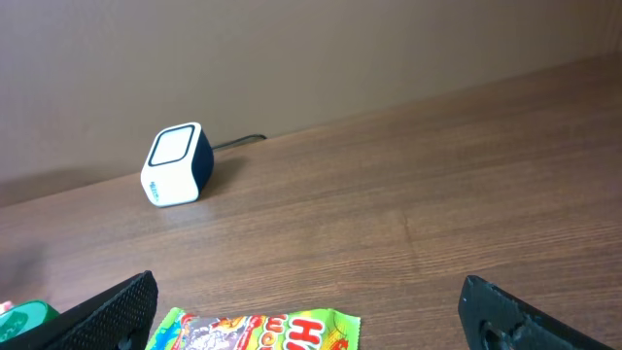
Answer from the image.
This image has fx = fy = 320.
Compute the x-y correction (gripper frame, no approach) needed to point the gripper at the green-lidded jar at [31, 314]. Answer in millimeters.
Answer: 214 mm left; 127 mm down.
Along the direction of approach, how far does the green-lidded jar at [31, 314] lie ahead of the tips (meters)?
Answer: 0.101 m.
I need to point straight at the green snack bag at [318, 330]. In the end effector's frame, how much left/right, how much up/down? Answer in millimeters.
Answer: 7 mm right; 133 mm down.
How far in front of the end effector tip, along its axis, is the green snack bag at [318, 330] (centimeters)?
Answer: 9.4 cm.
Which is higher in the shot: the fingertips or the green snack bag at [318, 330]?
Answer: The fingertips.
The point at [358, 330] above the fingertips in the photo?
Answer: No.
